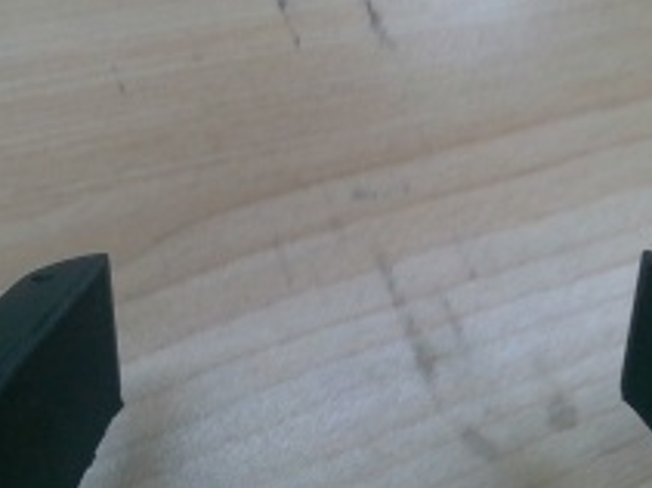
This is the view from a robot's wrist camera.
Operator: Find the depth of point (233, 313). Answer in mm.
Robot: About 136 millimeters
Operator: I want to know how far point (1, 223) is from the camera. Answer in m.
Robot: About 0.141 meters
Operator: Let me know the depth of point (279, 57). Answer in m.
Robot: About 0.168 meters
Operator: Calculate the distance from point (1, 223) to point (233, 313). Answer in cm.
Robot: About 5.4 centimeters
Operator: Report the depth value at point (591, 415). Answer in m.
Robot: About 0.132 meters
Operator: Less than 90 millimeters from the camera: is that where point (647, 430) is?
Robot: No
